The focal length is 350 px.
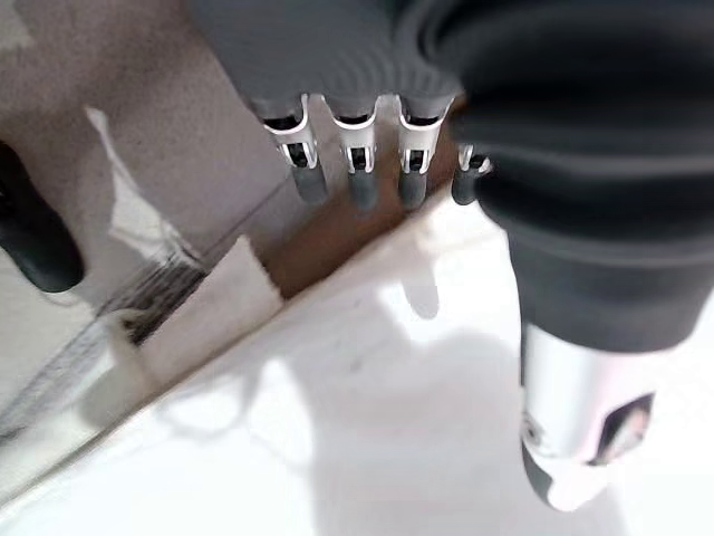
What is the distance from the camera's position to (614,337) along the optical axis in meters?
0.060

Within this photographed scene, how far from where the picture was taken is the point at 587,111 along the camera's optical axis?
0.048 metres

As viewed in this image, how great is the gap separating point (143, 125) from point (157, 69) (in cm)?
7.6

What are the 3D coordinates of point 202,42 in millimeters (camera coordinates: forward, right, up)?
(477, -221, 334)

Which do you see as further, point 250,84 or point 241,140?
point 241,140

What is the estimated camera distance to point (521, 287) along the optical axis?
0.072 m

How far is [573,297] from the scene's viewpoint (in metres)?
0.062

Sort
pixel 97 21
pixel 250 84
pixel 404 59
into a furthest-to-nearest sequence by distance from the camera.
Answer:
pixel 97 21 → pixel 250 84 → pixel 404 59

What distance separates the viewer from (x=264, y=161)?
20.91 inches

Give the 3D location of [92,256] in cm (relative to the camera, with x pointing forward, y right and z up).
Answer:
(51.1, -39.8, 4.7)

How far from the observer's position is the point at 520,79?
0.179 ft

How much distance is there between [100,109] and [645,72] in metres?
0.612

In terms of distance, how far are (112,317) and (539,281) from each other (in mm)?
627

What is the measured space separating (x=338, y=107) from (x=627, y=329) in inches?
3.63

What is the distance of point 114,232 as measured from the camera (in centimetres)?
51.0

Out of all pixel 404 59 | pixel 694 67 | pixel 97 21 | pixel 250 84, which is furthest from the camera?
pixel 97 21

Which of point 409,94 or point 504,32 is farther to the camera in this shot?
point 409,94

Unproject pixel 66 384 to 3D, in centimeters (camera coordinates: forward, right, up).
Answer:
(55.0, -46.9, -15.2)

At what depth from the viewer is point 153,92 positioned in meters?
0.477

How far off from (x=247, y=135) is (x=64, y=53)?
23.6cm

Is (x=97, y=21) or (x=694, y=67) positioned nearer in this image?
(x=694, y=67)

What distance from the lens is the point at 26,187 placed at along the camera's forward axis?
454 millimetres

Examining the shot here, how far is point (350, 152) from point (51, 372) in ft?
2.084
